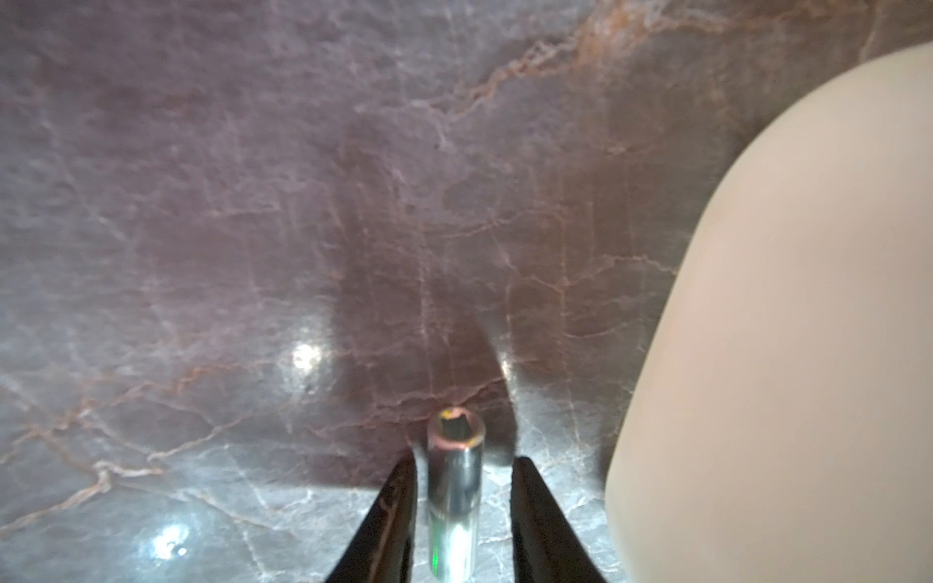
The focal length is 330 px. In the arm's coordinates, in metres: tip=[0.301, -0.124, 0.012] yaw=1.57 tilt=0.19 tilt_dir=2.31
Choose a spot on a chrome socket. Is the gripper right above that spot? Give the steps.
Chrome socket: pixel (455, 485)
Where the gripper would land: (463, 474)
Offset right in the picture ≈ -0.003 m
Offset up in the picture ≈ 0.001 m
Picture right, in the arm's axes = (cos(yaw), sin(yaw)) = (cos(1.57), sin(1.57)) = (0.001, 1.000)
Picture up, in the arm's axes = (-sin(yaw), cos(yaw)) = (-1.000, 0.001)
Move = offset right × picture right + offset up × picture up = -0.003 × (0.001, 1.000) + 0.001 × (-1.000, 0.001) = (-0.001, -0.003) m
Goal = tip + move = (0.301, -0.124) + (-0.001, -0.003) = (0.300, -0.127) m
Length of the move = √((-0.001)² + (-0.003)²) = 0.003 m
Lined up (within 0.02 m)? 0.003 < 0.02, so yes
